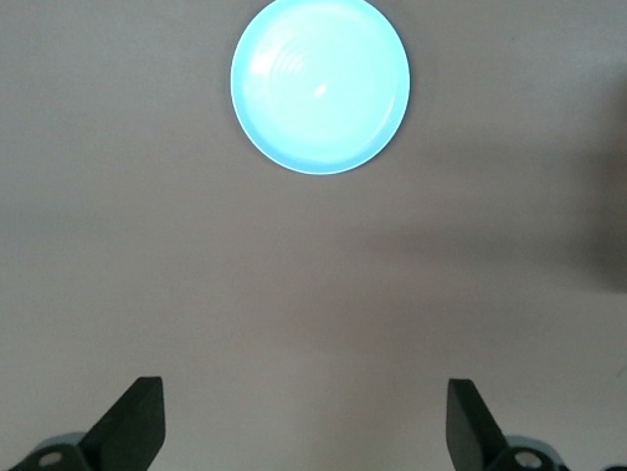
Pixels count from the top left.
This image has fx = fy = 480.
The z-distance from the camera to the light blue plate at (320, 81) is 51 cm.
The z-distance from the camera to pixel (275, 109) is 52 cm.
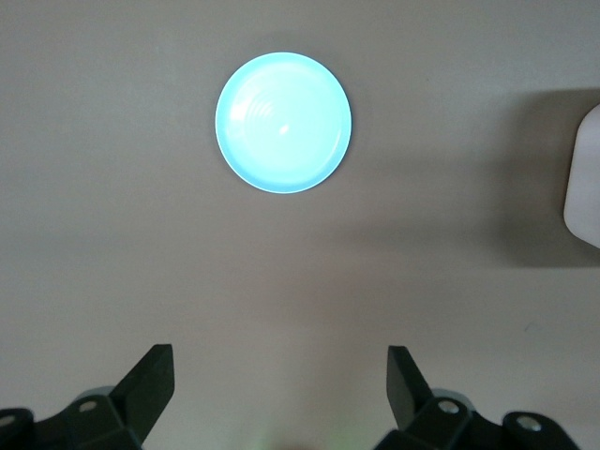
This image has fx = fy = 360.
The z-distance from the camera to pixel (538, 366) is 60 cm.
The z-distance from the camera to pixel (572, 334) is 59 cm.
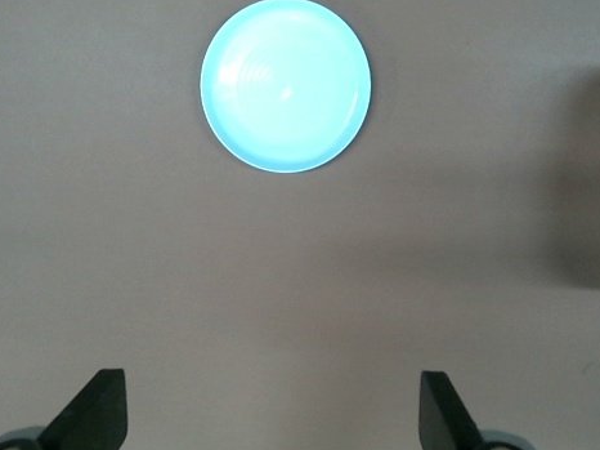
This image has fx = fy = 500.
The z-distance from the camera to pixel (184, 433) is 66 cm.
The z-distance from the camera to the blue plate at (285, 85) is 55 cm.
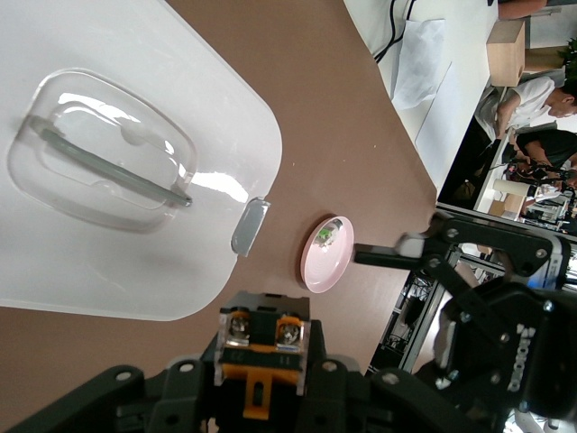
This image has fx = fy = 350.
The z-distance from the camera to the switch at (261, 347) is 11 cm.
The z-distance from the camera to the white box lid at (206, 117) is 30 cm.
